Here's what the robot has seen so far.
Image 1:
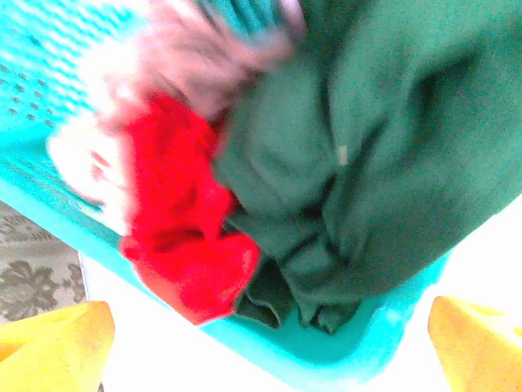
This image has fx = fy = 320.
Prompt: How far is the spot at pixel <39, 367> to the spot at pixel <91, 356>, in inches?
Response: About 0.8 inches apart.

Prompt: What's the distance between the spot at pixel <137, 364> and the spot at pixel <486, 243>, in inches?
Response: That's roughly 11.9 inches.

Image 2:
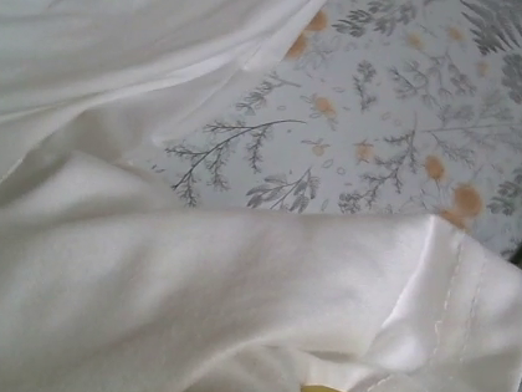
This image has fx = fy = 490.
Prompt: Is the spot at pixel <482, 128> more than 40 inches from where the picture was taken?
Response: No.

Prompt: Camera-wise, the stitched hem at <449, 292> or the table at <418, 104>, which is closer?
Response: The stitched hem, I think.

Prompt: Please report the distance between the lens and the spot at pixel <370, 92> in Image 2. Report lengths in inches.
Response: Roughly 15.9 inches.

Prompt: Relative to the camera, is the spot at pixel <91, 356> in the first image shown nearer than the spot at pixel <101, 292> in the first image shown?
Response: Yes.

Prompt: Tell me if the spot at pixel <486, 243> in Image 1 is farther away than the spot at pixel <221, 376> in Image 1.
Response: No.

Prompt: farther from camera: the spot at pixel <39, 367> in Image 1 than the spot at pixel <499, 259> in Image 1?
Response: No.

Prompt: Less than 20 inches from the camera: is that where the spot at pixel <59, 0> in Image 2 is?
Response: Yes.

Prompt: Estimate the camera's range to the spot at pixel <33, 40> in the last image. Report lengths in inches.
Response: Somewhere near 12.6 inches.

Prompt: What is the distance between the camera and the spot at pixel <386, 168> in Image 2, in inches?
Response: About 14.8 inches.

